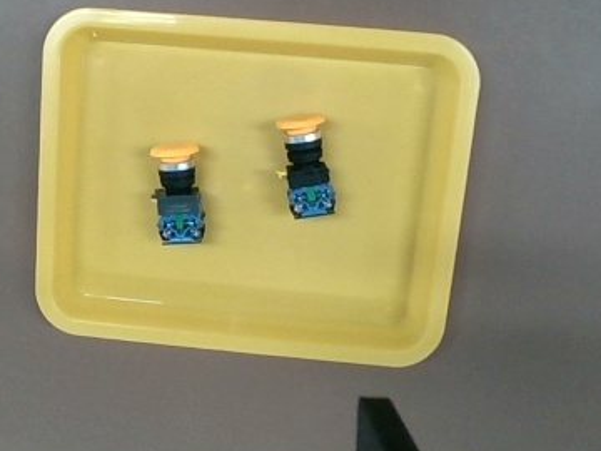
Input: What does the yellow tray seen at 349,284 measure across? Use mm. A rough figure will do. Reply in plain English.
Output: Something like 331 mm.
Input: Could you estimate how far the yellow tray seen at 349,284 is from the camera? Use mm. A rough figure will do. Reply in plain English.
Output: Around 544 mm.
